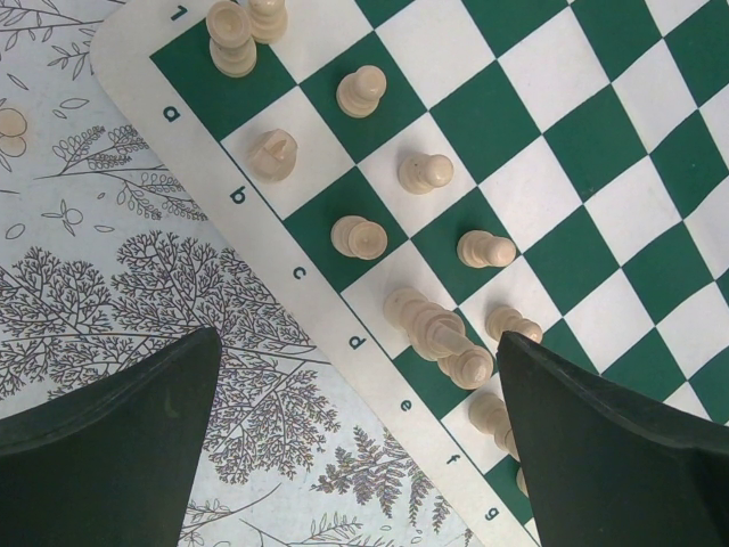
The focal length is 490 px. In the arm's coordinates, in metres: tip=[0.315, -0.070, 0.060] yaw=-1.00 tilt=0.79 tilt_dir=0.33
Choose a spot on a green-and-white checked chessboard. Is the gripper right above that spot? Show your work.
Green-and-white checked chessboard: pixel (629, 119)
Where the gripper would land: (332, 310)
Gap right in the image ≈ 0.134 m
Gap up in the image ≈ 0.083 m
Image right, in the arm's axes = (cos(yaw), sin(yaw)) = (cos(-1.00), sin(-1.00)) = (0.540, -0.841)
Image up, in the arm's axes = (-sin(yaw), cos(yaw)) = (0.841, 0.540)
Move = gap right × image right + gap up × image up = 0.134 × (0.540, -0.841) + 0.083 × (0.841, 0.540) = (0.142, -0.068) m
Target = tip + move = (0.315, -0.070) + (0.142, -0.068) = (0.457, -0.138) m
Length of the move = √(0.142² + (-0.068)²) = 0.157 m
Lined up (within 0.02 m)? 0.157 ≥ 0.02, so no
